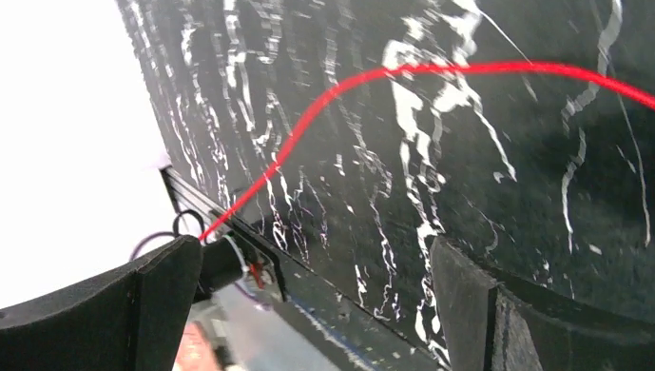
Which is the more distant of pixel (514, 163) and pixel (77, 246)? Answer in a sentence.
Between pixel (514, 163) and pixel (77, 246), the greater distance from the camera belongs to pixel (77, 246).
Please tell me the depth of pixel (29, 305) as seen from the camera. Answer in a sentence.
Pixel (29, 305) lies at roughly 3.4 inches from the camera.
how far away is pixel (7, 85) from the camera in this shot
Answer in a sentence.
Seen from the camera, pixel (7, 85) lies at a depth of 24.2 inches.
